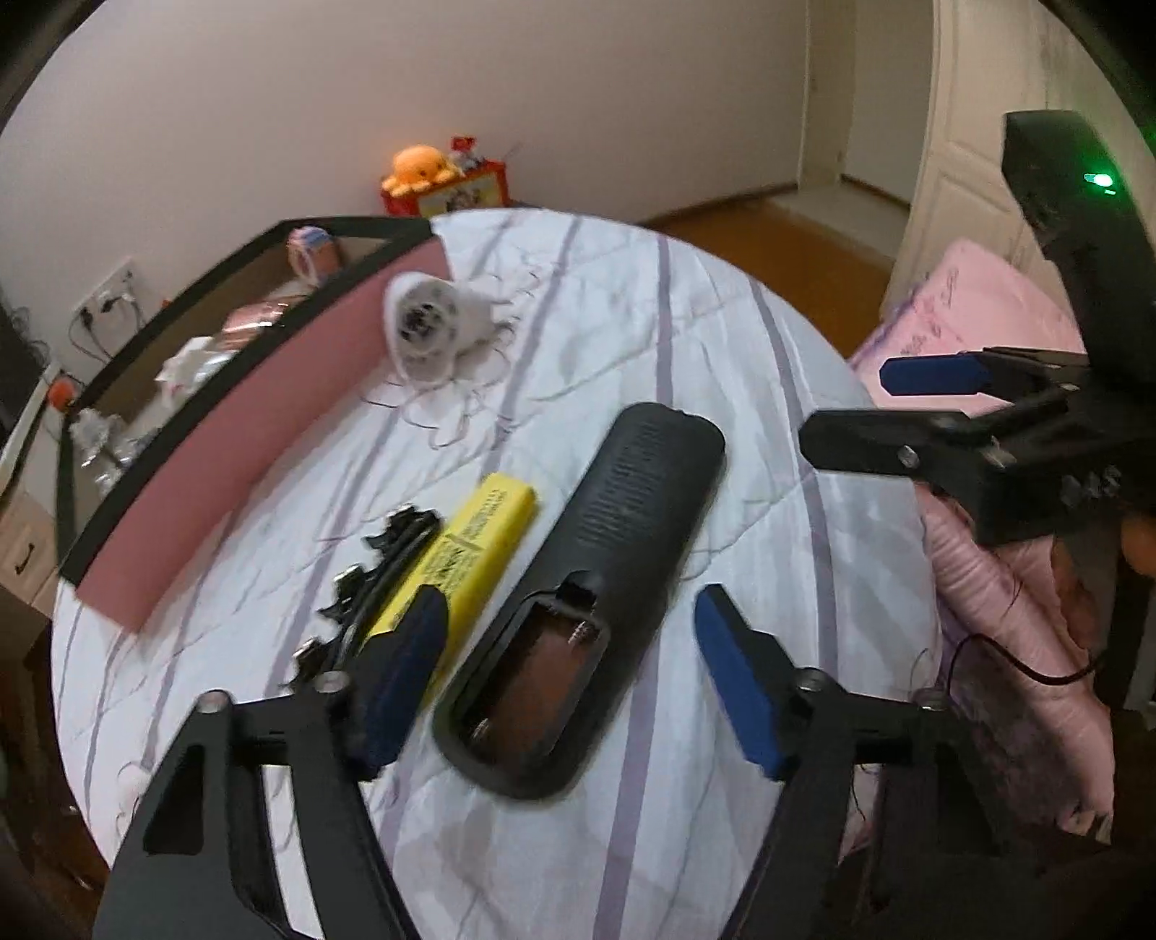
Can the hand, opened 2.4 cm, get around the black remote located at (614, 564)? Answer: No
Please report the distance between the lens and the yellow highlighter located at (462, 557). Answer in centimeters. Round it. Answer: Approximately 14 cm
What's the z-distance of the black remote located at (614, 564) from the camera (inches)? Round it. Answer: Approximately 5 in
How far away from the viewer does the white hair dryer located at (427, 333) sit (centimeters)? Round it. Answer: Approximately 20 cm
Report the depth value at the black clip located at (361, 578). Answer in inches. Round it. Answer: Approximately 6 in
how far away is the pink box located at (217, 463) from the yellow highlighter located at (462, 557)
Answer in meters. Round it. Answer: Approximately 0.13 m
